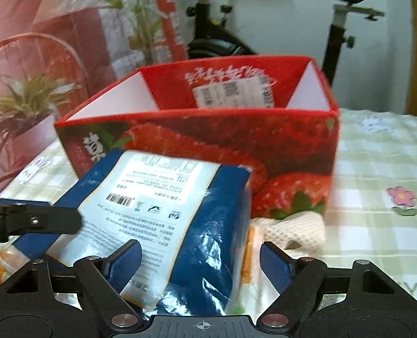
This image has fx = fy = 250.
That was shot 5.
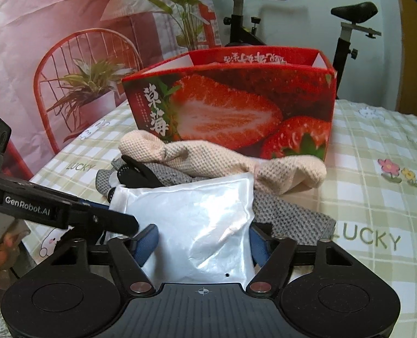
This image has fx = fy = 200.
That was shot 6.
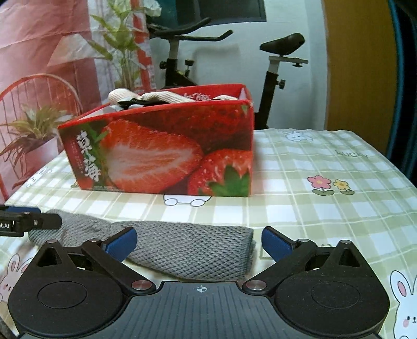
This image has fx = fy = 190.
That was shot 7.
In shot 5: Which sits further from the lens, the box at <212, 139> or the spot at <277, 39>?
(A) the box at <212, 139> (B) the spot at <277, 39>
B
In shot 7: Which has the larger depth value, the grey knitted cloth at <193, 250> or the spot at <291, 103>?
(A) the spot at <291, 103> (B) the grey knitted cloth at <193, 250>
A
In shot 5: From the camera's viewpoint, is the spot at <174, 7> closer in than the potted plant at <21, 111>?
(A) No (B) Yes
A
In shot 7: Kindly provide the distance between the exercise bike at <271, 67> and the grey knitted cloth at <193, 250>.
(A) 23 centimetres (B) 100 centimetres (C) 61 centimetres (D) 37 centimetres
B
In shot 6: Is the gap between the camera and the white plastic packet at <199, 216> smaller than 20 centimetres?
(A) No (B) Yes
B
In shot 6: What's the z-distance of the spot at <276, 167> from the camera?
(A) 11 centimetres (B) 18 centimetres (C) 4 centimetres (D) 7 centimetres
B
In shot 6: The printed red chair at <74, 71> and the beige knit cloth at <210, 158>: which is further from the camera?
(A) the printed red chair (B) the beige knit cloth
A
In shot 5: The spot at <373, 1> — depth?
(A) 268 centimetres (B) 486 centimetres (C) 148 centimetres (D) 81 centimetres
D
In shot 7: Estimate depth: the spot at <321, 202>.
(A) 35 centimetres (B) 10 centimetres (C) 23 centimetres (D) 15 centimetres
C
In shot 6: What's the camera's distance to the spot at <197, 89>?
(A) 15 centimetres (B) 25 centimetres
B
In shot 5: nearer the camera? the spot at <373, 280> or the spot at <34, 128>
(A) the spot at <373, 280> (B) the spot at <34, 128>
A
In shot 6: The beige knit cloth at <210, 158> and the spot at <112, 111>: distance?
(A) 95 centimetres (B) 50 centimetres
B
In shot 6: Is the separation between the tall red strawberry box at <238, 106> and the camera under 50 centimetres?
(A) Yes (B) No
A
